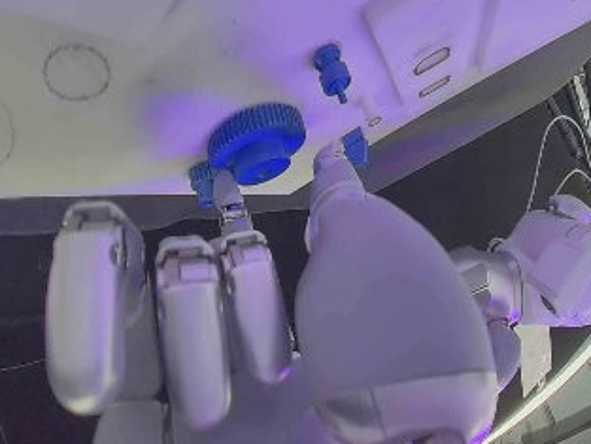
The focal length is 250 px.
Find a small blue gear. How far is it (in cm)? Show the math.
Pixel: (255, 144)
Endpoints: (211, 167), (302, 121)
Size in the image = sqrt((302 - 211)^2 + (167 - 121)^2) = 102 px
Physical size ≈ 5.5 cm
Depth = focal length * physical size / size in the image = 250 * 5.5 / 102 = 13.5 cm
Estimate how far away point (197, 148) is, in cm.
13.8
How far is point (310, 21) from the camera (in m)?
0.088
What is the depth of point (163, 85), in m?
0.086
